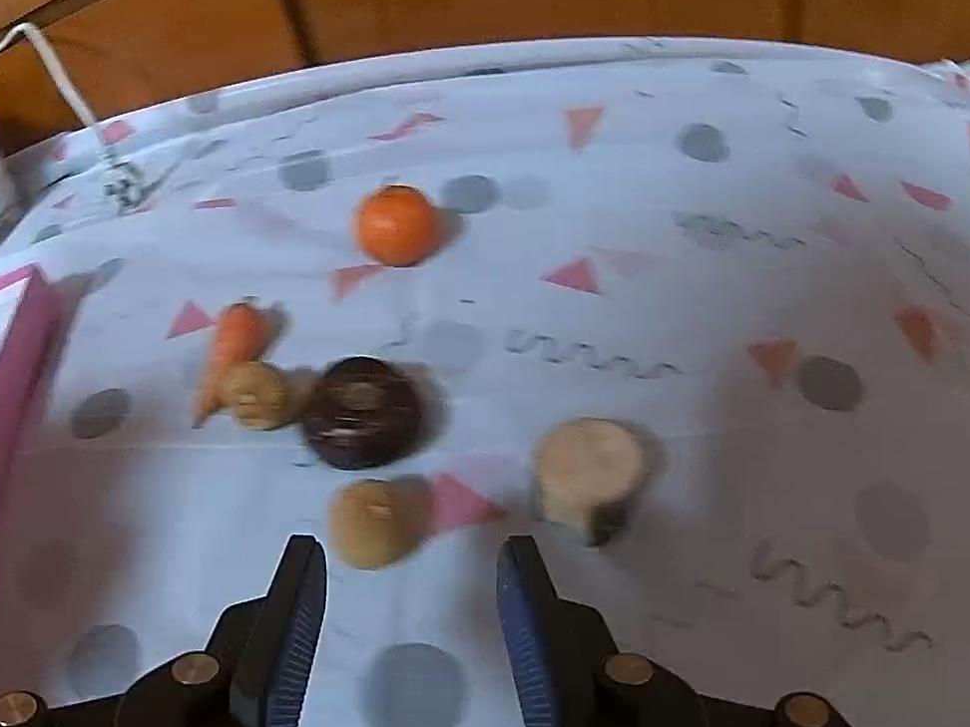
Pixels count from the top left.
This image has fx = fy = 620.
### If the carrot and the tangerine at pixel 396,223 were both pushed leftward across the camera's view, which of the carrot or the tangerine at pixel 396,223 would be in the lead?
the carrot

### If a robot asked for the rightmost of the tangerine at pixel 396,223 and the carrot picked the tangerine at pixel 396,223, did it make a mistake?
no

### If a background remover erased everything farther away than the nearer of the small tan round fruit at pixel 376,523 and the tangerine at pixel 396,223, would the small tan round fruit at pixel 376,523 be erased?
no

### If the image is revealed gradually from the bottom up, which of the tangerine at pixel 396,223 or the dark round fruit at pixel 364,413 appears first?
the dark round fruit

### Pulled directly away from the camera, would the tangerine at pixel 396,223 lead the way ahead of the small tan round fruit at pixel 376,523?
yes

